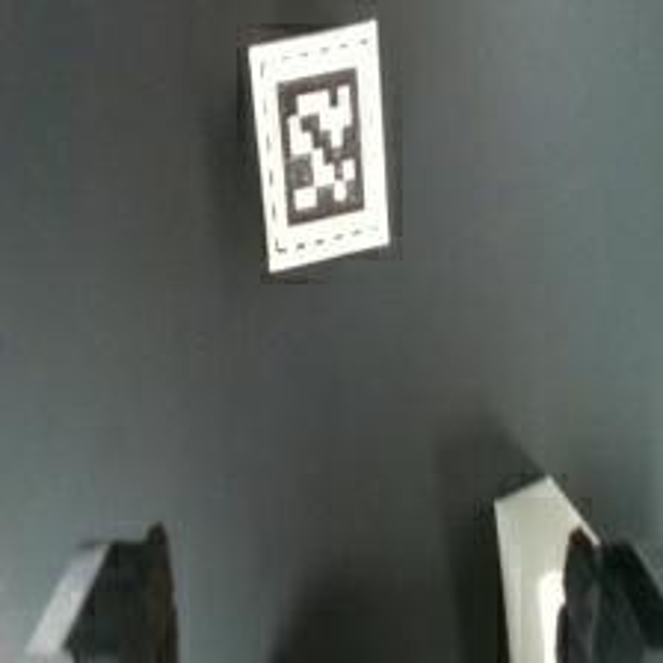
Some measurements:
Q: Let me know the depth of the small tagged block. Give it in m.
A: 0.11 m.
Q: Is the breadth of the small tagged block smaller than 0.01 m?
A: No
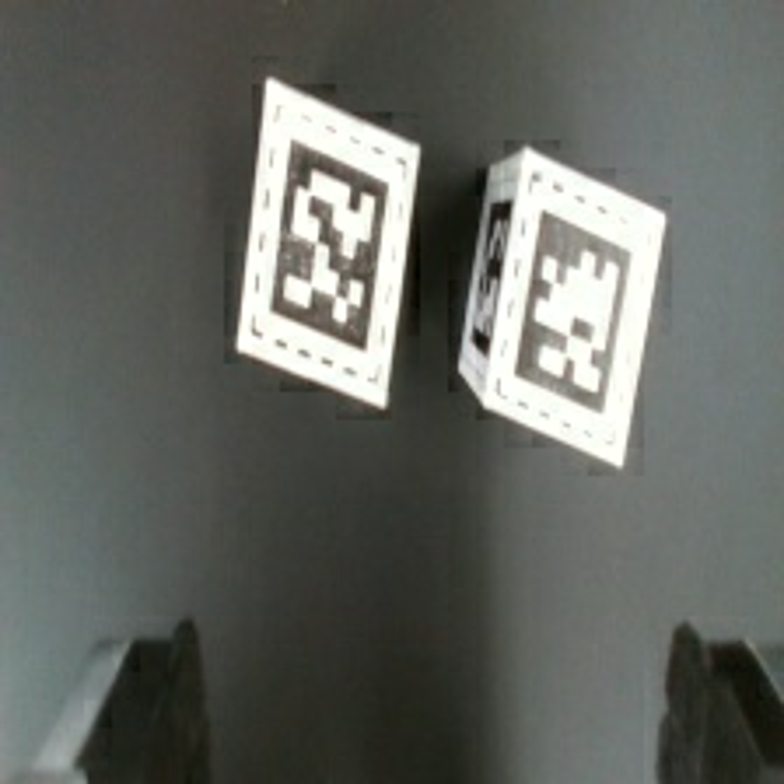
Q: Let me know the depth of the square white block located at 334,190. Give it in m.
A: 0.11 m.
